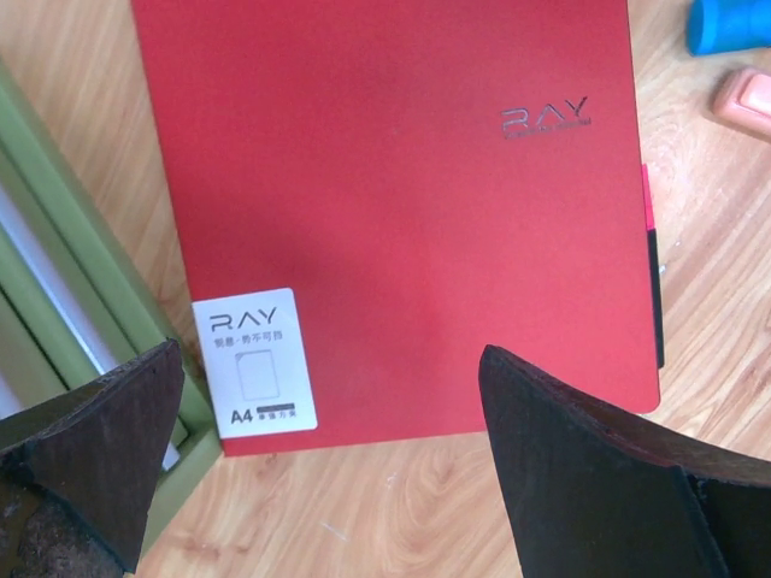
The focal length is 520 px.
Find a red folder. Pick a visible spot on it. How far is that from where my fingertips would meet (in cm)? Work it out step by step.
Where the fingertips would meet: pixel (329, 355), depth ≈ 14.9 cm
Red folder: pixel (398, 137), depth ≈ 25.7 cm
Ahead = object depth − fingertip depth = 25.7 − 14.9 = 10.8 cm
Right of the fingertips ≈ 3.3 cm
Down from the fingertips ≈ -9.4 cm
Straight-line distance = √(ahead² + right² + down²) = √(10.8² + 3.3² + (-9.4)²) = 14.7 cm
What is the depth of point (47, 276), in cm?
25.1
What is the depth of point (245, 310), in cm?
28.3
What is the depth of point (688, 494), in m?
0.063
